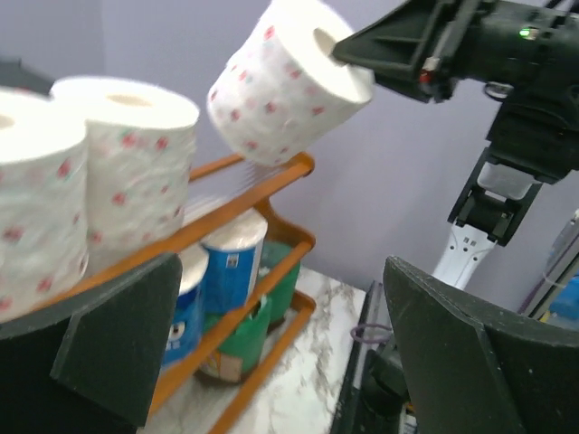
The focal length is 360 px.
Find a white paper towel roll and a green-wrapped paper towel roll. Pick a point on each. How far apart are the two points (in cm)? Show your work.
White paper towel roll: at (282, 92), depth ≈ 28.2 cm
Green-wrapped paper towel roll: at (238, 354), depth ≈ 47.6 cm
Gap in the image plane ≈ 29.0 cm
Depth gap = 47.6 - 28.2 = 19.4 cm
Straight-line distance = √(gap in the image plane² + depth gap²) = √(29.0² + 19.4²) = 34.9 cm
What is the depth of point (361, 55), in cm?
30.1
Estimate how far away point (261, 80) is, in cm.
28.6
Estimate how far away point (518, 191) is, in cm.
45.6
